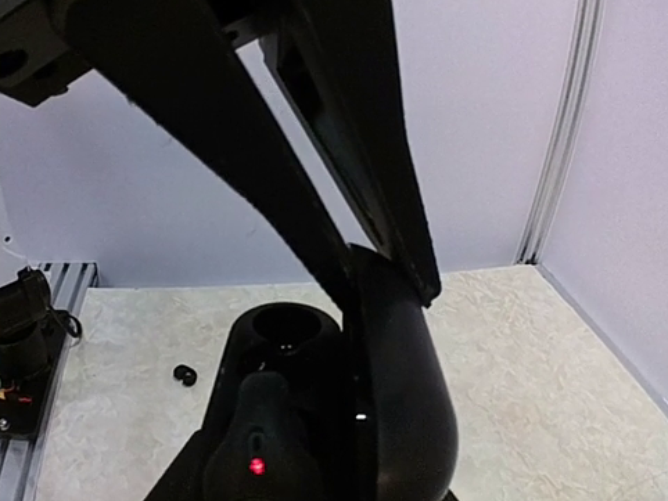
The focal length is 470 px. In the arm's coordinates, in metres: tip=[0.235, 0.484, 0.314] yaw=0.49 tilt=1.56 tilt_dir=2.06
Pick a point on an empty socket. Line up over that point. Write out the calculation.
Empty socket: at (283, 334)
Going straight down, the gripper lands at: (297, 450)
Offset right in the picture: about -0.003 m
Offset up in the picture: about 0.018 m
Picture right, in the arm's axes = (cos(yaw), sin(yaw)) = (cos(0.49), sin(0.49)) = (0.882, 0.471)
Picture up, in the arm's axes = (-sin(yaw), cos(yaw)) = (-0.471, 0.882)
Move = offset right * picture right + offset up * picture up = -0.003 * (0.882, 0.471) + 0.018 * (-0.471, 0.882) = (-0.011, 0.014) m
Target = tip + move = (0.235, 0.484) + (-0.011, 0.014) = (0.224, 0.498) m
Distance to move = sqrt((-0.011)^2 + 0.014^2) = 0.018 m
Lined up before moving (within 0.02 m)? 0.018 < 0.02, so yes
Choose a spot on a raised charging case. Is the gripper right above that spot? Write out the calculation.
Raised charging case: at (304, 431)
Going straight down, the gripper lands at: (297, 450)
Offset right in the picture: about 0.000 m
Offset up in the picture: about -0.013 m (measured parallel to the ground, though from here the point appears above the landing spot)
Picture right, in the arm's axes = (cos(yaw), sin(yaw)) = (cos(0.49), sin(0.49)) = (0.882, 0.471)
Picture up, in the arm's axes = (-sin(yaw), cos(yaw)) = (-0.471, 0.882)
Move = offset right * picture right + offset up * picture up = 0.000 * (0.882, 0.471) + (-0.013) * (-0.471, 0.882) = (0.006, -0.011) m
Target = tip + move = (0.235, 0.484) + (0.006, -0.011) = (0.241, 0.473) m
Distance to move = sqrt(0.006^2 + (-0.011)^2) = 0.013 m
Lined up (within 0.02 m)? 0.013 < 0.02, so yes
